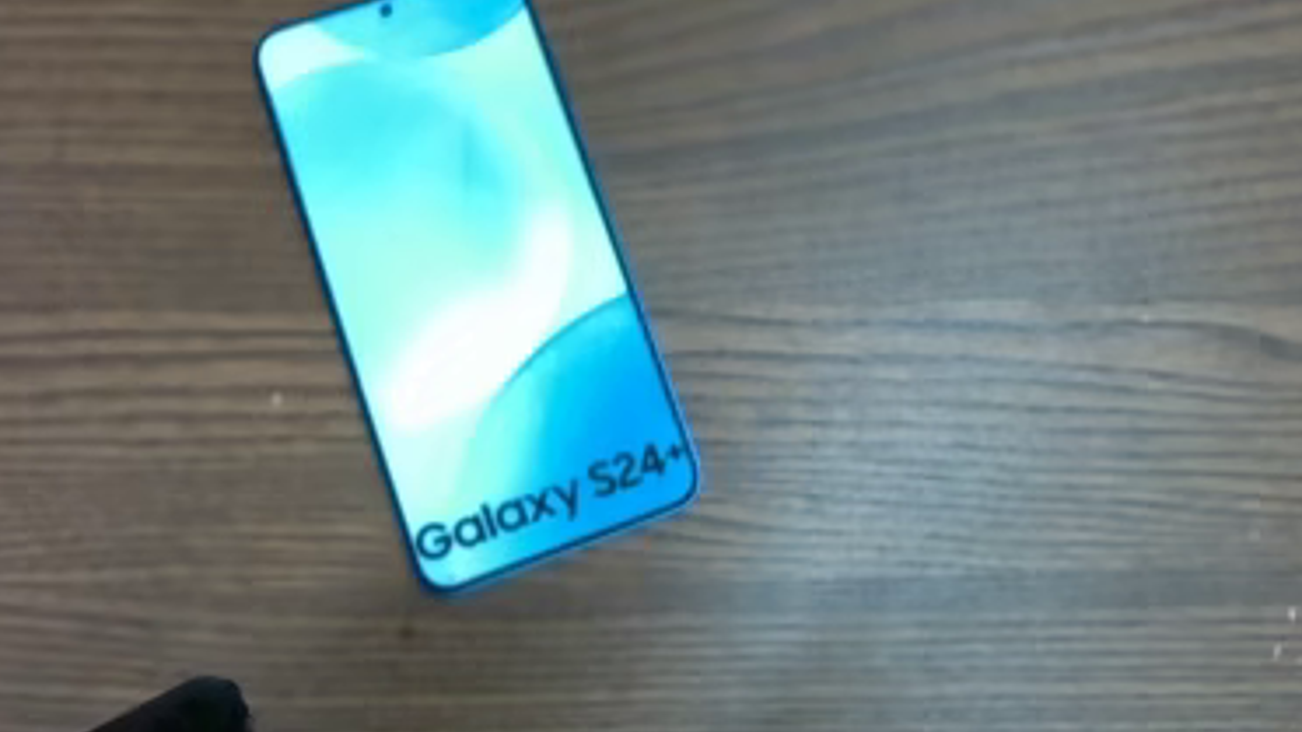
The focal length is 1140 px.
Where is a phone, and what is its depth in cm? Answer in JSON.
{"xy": [477, 274], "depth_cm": 29.2}
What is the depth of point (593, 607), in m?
0.288
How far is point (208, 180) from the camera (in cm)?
30.0
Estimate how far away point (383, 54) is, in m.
0.300
